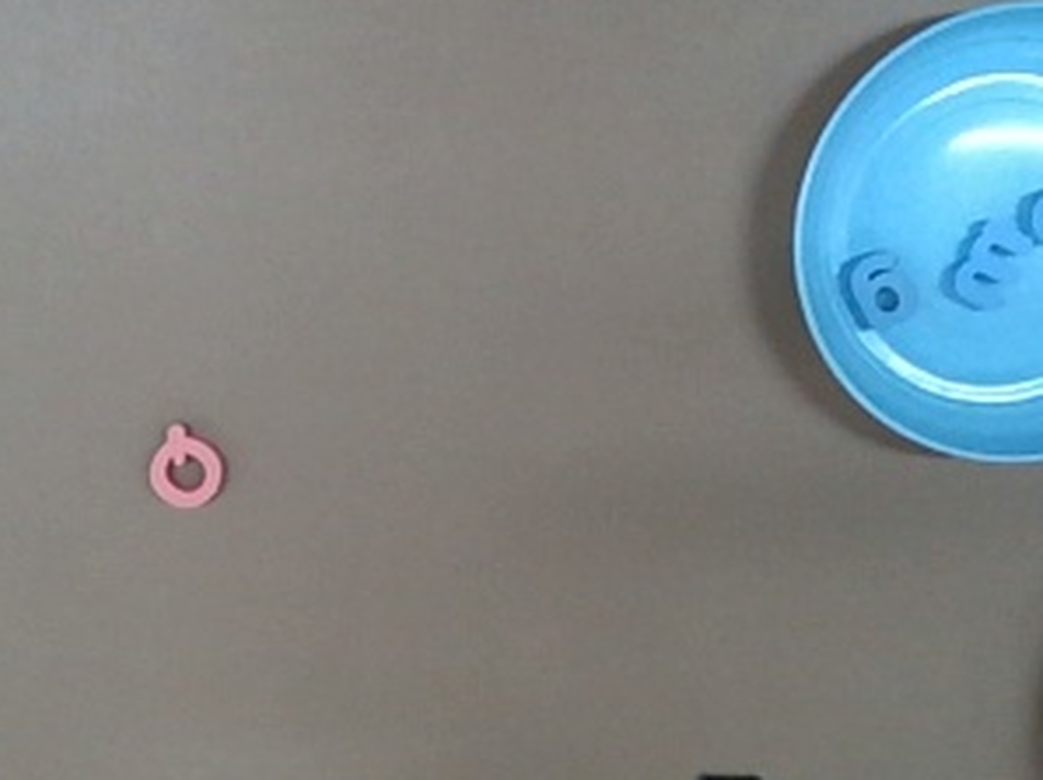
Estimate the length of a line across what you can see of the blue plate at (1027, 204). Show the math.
Real size ≈ 19.5 cm
Edges: (1025, 5), (1025, 459)
Size in the image = 459 - 5 = 454 px
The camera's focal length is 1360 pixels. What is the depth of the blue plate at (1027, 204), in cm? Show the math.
Depth = focal length · real size / size in the image = 1360 · 19.5 / 454 = 58.4 cm
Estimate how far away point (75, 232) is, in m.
0.608
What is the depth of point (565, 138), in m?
0.598
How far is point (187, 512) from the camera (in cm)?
62.3
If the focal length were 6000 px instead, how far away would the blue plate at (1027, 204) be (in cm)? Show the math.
Depth = focal length · real size / size in the image = 6000 · 19.5 / 454 = 257.7 cm
